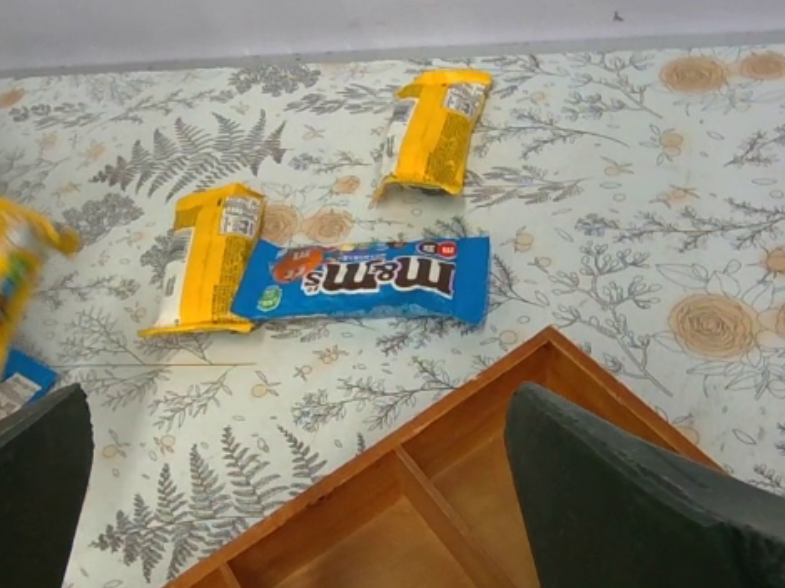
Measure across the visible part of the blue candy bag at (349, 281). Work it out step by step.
Real size ≈ 13.8 cm
Edge pixels: (243, 281), (488, 281)
Size in the image = 488 − 243 = 245 px
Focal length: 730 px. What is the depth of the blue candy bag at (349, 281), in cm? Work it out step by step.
Depth = focal length × real size / size in the image = 730 × 13.8 / 245 = 41.1 cm
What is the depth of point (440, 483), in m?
0.33
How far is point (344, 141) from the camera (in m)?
0.51
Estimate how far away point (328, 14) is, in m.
0.58
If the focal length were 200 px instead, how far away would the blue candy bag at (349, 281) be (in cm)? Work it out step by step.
Depth = focal length × real size / size in the image = 200 × 13.8 / 245 = 11.3 cm
